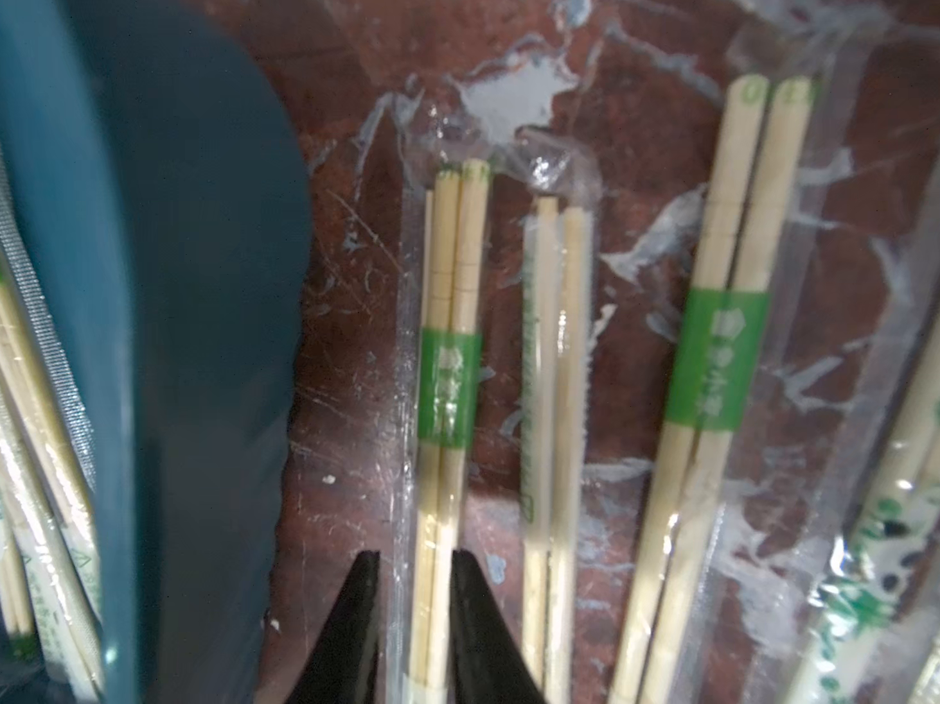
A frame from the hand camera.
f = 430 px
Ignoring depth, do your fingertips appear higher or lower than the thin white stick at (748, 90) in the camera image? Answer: Lower.
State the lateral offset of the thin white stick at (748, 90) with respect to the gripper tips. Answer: Right 5.8 centimeters.
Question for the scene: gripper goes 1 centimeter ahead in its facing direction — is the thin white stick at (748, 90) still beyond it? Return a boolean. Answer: True
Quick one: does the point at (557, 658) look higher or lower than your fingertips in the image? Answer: Lower.
